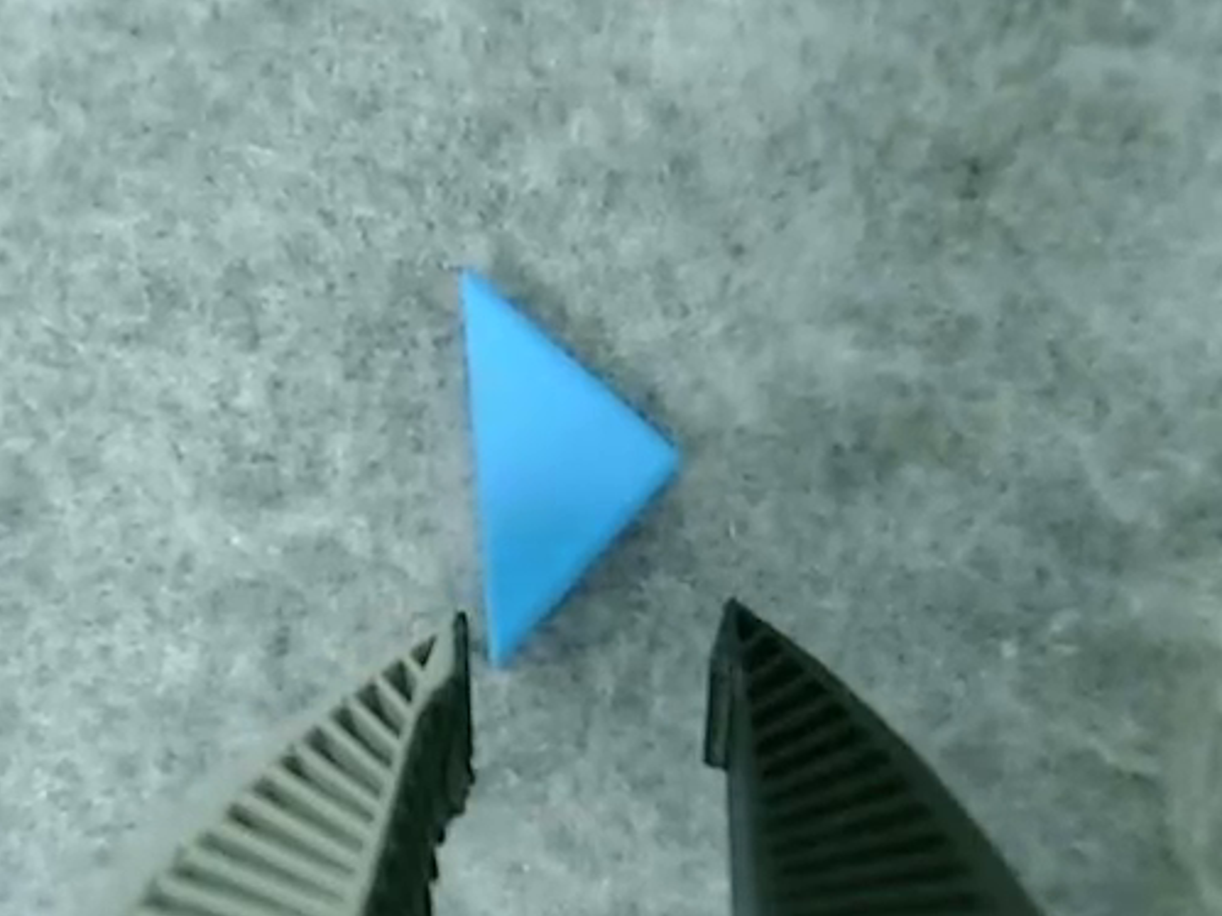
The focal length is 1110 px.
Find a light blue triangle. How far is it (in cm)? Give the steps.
Pixel: (547, 459)
Opposite edges: (474, 468), (676, 451)
Size in pixels = sqrt((676 - 474)**2 + (468 - 451)**2) = 203 px
True size ~ 2.3 cm
Distance = focal length * true size / size in pixels = 1110 * 2.3 / 203 = 12.6 cm
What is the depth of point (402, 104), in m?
0.133
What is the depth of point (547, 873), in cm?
13.7
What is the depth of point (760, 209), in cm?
13.3
